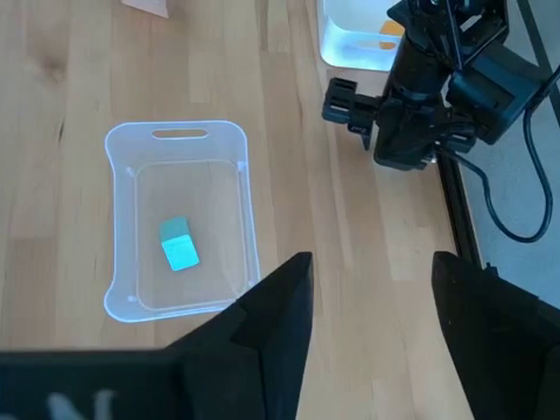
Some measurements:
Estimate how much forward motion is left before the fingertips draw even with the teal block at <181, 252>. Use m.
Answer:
0.275 meters
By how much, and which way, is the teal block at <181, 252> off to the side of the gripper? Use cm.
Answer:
Left 17.8 centimeters
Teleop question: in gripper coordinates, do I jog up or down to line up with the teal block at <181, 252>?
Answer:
Down
